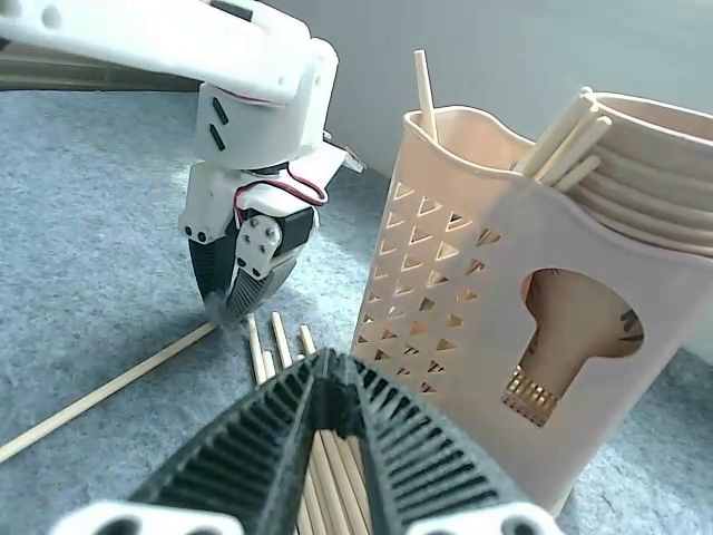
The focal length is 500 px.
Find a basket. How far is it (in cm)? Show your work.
Pixel: (468, 290)
Opposite edges: (382, 222), (641, 394)
Span in the image = sqrt((641 - 382)**2 + (394 - 222)**2) = 311 px
Real span ~ 13.4 cm
Depth = focal length * real span / span in the image = 500 * 13.4 / 311 = 21.5 cm
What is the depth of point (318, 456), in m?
0.245
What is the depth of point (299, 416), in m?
0.100
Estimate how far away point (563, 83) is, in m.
0.454
